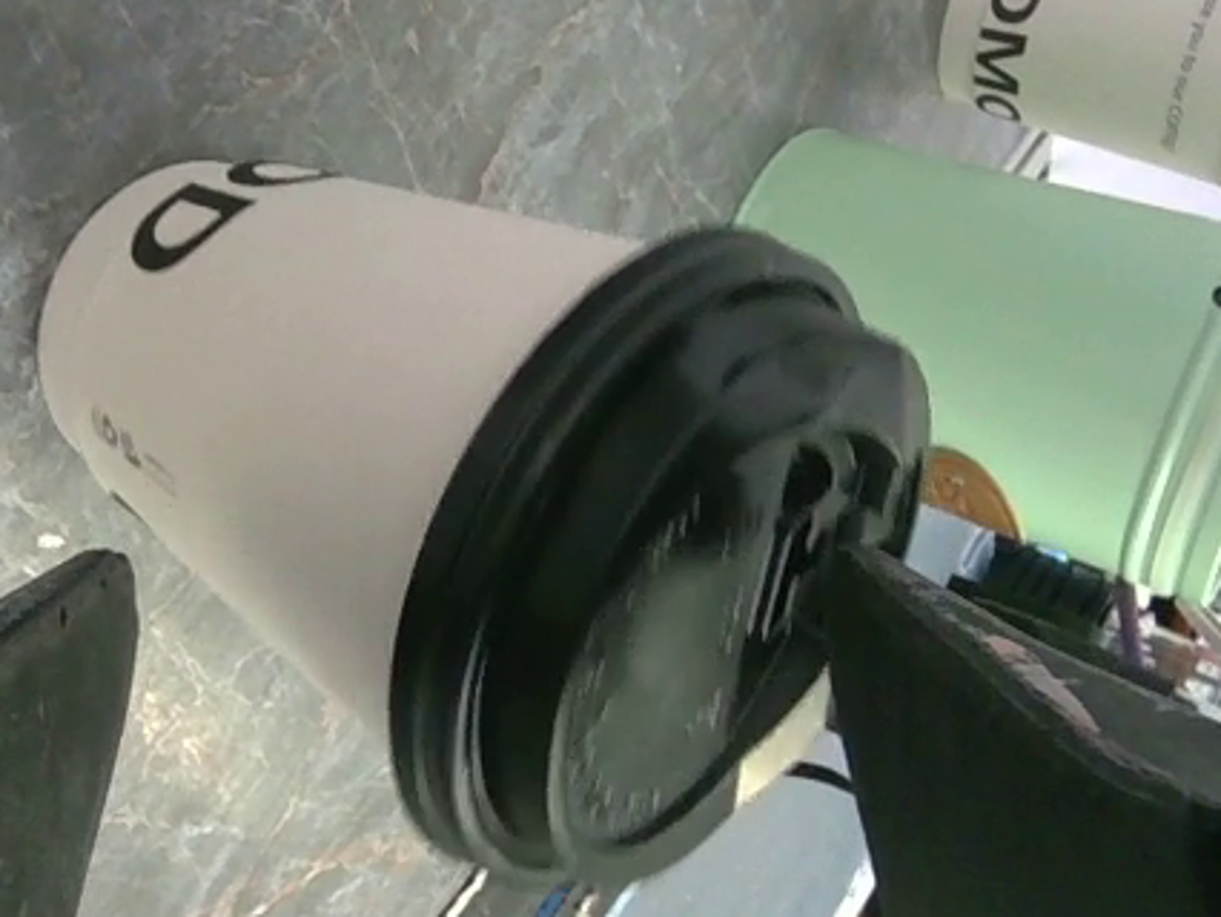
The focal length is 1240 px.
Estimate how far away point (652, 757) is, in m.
0.150
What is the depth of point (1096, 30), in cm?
42.8
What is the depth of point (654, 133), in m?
0.332
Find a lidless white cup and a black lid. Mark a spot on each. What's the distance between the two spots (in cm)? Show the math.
Lidless white cup: at (1107, 32), depth: about 42.6 cm
Black lid: at (700, 434), depth: about 13.1 cm
Offset across the image: about 23.4 cm
Depth offset = 42.6 - 13.1 = 29.5 cm
Straight-line distance = sqrt(offset across the image^2 + depth offset^2) = sqrt(23.4^2 + 29.5^2) = 37.7 cm
